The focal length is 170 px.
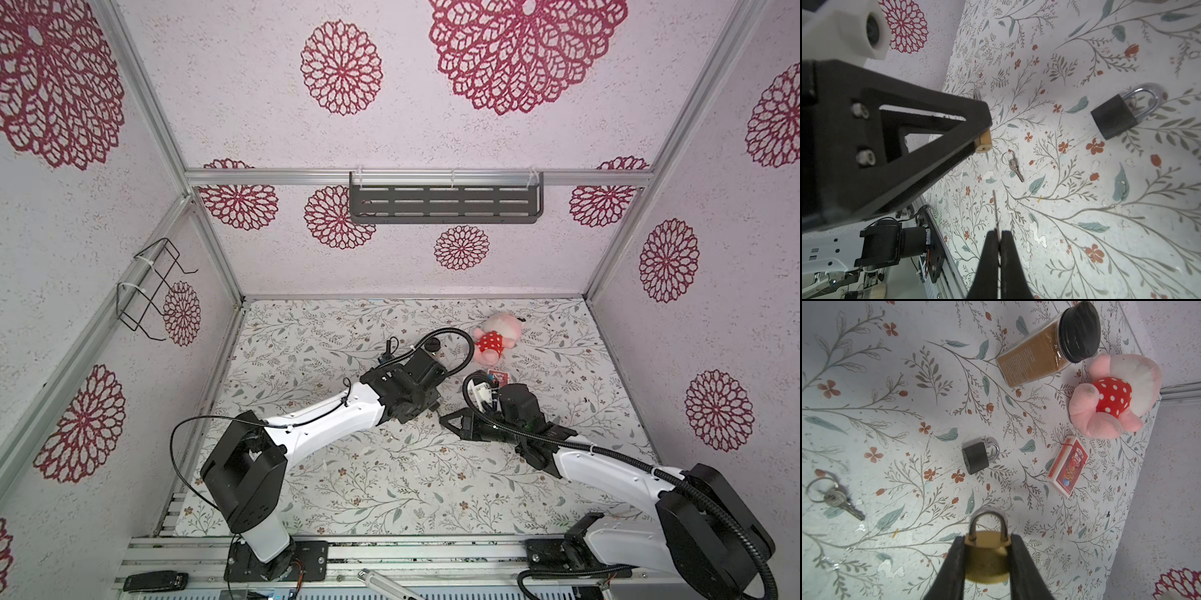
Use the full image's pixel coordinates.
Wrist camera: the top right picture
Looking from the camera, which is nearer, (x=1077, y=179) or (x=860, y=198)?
(x=860, y=198)

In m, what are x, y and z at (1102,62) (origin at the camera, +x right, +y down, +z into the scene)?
(0.111, -0.090, 0.183)

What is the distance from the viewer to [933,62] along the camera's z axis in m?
0.637

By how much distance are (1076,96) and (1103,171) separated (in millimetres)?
88

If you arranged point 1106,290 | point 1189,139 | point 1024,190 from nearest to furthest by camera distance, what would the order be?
1. point 1189,139
2. point 1106,290
3. point 1024,190

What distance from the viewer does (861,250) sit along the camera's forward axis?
0.320 meters

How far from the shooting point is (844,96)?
0.235ft

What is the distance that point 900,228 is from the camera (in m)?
0.389

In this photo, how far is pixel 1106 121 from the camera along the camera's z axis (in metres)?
0.160

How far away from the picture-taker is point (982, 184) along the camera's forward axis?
0.313 metres

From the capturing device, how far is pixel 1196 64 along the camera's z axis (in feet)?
0.423

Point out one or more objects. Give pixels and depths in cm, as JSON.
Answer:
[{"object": "thin metal key", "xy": [995, 206], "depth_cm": 26.5}]

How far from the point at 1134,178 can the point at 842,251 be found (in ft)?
1.497

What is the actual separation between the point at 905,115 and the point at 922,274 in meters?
0.496

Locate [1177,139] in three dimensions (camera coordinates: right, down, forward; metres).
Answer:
(0.136, -0.008, 0.130)

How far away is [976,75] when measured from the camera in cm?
41.1

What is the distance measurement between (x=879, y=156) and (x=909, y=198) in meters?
0.035

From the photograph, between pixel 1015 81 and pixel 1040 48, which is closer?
pixel 1040 48
